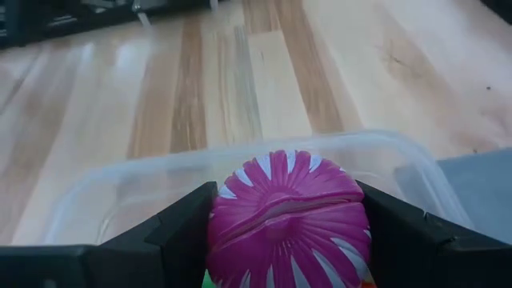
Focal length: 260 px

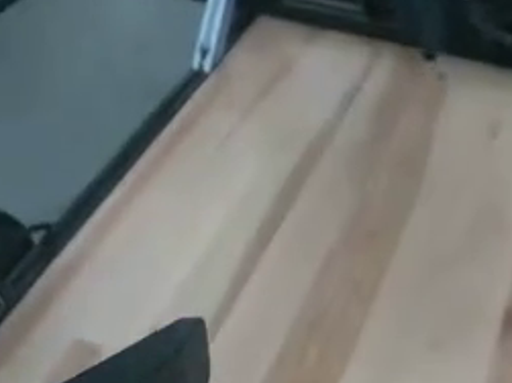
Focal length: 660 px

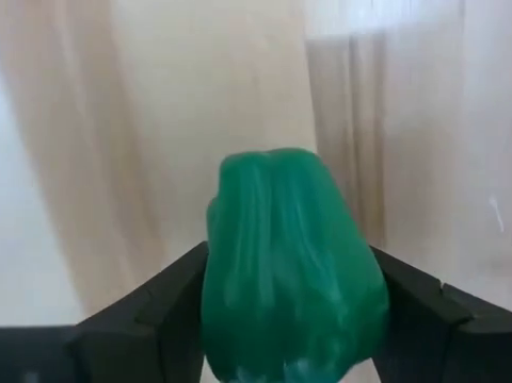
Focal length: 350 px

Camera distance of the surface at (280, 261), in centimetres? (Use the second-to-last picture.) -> 48.8
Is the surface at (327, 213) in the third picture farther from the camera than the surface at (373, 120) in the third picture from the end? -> No
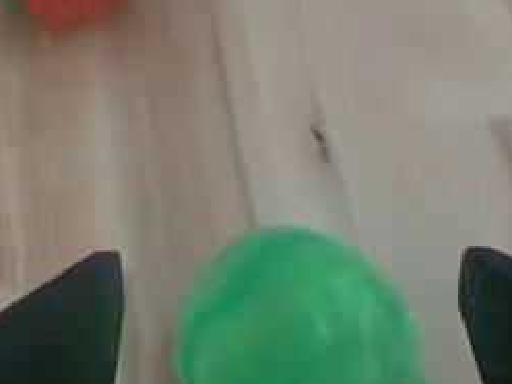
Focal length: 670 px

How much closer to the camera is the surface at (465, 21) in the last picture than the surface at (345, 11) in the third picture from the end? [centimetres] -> 46.6
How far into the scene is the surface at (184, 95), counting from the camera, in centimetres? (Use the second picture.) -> 63.4
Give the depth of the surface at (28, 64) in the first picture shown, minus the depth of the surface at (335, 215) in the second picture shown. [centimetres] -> -14.2
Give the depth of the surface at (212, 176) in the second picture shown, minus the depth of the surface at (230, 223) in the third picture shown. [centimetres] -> 47.9
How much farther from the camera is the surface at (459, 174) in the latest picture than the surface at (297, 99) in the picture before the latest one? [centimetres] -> 9.6
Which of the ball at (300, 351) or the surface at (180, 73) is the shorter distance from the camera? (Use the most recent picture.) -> ball at (300, 351)
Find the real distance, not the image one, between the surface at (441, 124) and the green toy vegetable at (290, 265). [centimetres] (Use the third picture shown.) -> 6.8
